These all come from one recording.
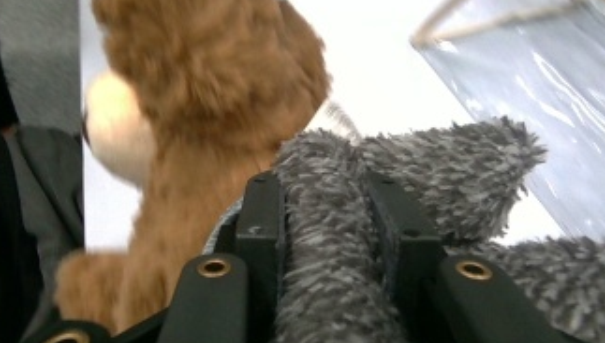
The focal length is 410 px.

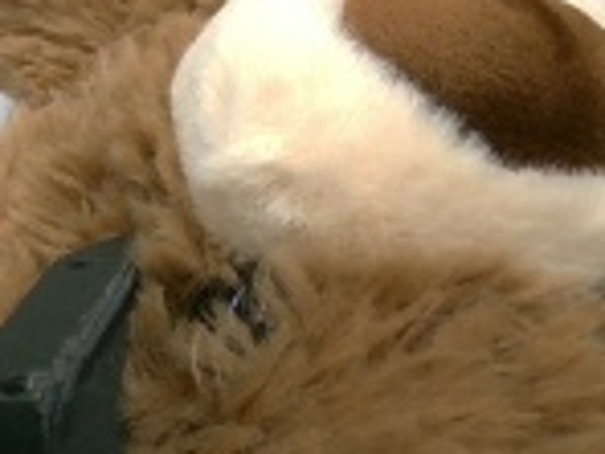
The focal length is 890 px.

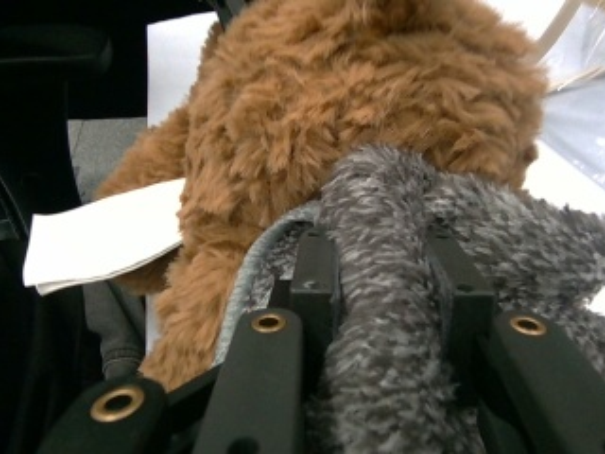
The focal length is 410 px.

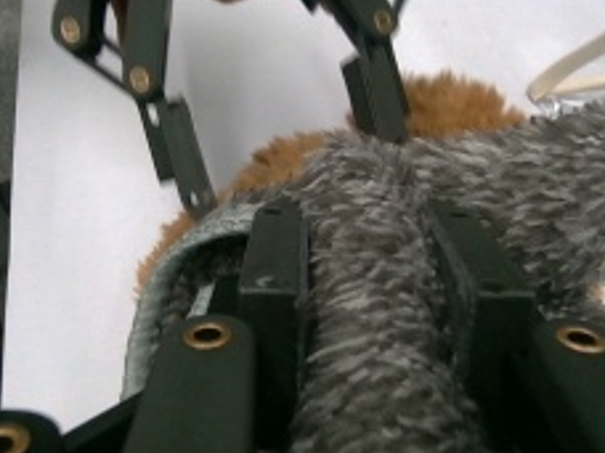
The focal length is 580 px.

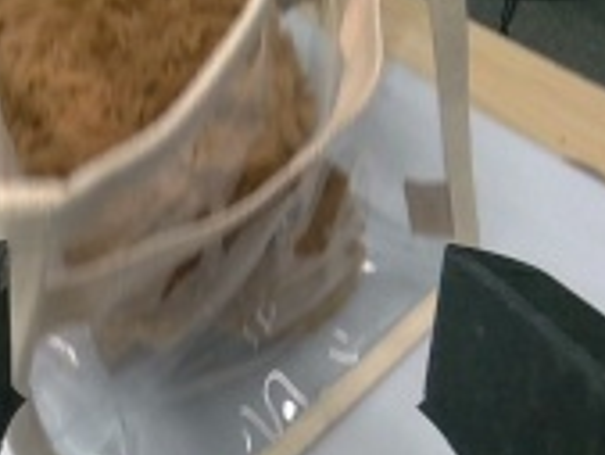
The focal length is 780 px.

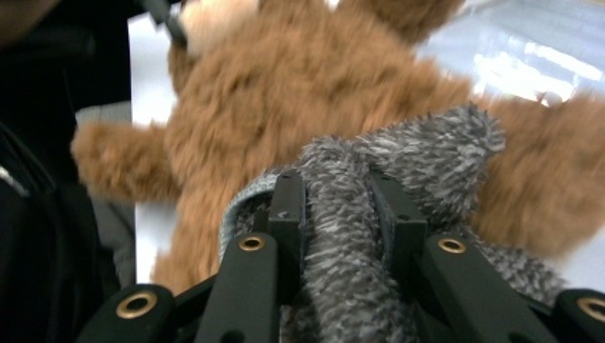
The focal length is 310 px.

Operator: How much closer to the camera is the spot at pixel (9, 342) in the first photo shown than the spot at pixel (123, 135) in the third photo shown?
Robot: 131.3 cm
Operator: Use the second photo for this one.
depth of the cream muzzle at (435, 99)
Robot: 8.8 cm
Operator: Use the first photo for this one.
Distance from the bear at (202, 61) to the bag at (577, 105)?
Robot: 32.0 cm
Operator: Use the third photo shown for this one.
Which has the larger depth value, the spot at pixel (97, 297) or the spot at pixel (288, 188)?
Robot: the spot at pixel (97, 297)
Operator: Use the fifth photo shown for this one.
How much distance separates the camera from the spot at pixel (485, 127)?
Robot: 43.4 cm
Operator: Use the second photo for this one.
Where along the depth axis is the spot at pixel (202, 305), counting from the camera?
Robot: 9.3 cm
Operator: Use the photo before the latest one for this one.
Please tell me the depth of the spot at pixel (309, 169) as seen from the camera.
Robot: 25.0 cm
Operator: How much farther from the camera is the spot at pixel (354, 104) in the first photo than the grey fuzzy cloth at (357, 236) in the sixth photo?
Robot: 24.1 cm
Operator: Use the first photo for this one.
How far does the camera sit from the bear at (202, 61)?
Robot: 14.4 cm
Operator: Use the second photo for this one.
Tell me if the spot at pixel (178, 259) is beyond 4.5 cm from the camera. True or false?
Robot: true
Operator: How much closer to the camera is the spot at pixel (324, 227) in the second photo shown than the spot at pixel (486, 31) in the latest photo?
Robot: 24.0 cm
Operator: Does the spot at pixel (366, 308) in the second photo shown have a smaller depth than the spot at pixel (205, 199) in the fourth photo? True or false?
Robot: true
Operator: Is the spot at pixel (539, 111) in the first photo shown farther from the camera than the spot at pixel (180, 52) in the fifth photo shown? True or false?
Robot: true
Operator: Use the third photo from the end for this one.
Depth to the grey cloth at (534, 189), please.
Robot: 9.9 cm
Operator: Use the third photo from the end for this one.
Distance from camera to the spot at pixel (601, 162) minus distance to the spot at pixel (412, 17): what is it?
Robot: -26.4 cm
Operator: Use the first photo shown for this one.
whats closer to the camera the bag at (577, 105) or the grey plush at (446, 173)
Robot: the grey plush
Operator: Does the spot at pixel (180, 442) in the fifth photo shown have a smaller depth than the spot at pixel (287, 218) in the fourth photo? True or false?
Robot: false
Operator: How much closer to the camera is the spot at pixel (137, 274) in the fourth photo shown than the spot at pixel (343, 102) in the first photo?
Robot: 7.5 cm
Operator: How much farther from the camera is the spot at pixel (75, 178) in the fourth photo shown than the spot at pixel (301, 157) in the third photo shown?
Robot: 11.8 cm
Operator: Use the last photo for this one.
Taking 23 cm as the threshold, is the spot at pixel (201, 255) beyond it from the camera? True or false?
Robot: false
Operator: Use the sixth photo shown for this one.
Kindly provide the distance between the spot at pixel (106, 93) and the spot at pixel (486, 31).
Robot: 130.6 cm
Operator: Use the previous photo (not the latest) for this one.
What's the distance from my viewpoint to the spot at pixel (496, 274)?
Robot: 9.5 cm
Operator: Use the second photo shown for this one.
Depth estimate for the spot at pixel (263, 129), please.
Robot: 9.1 cm
